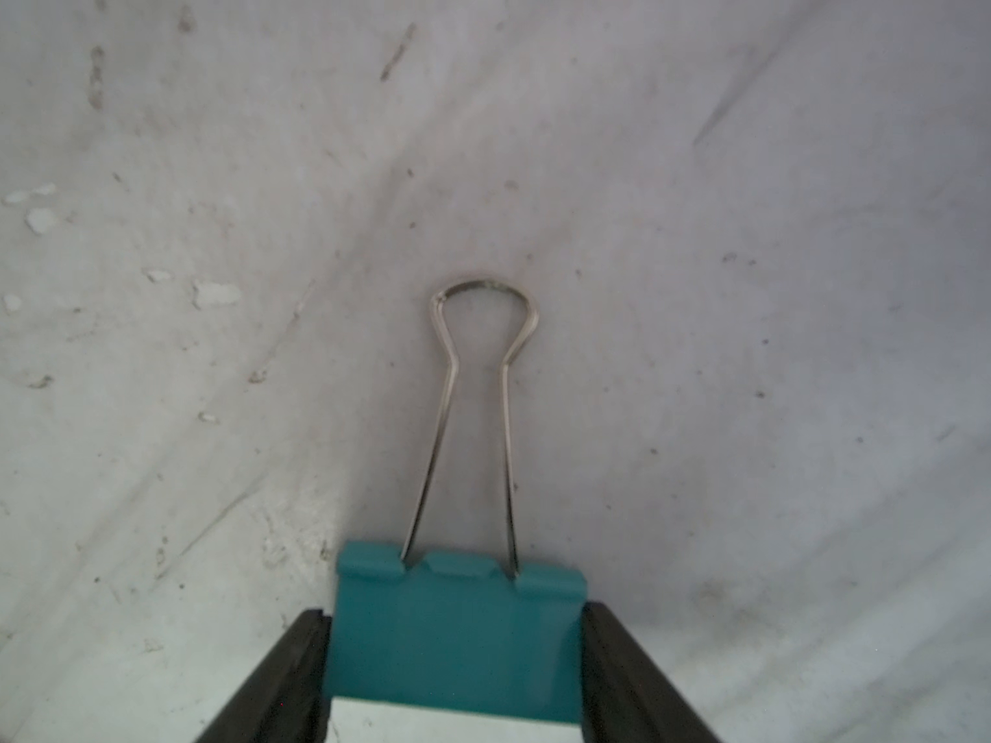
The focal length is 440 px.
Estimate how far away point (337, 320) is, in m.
0.088
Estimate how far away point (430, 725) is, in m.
0.111
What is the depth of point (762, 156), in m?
0.077
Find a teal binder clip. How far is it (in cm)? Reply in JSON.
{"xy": [454, 634], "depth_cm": 8.7}
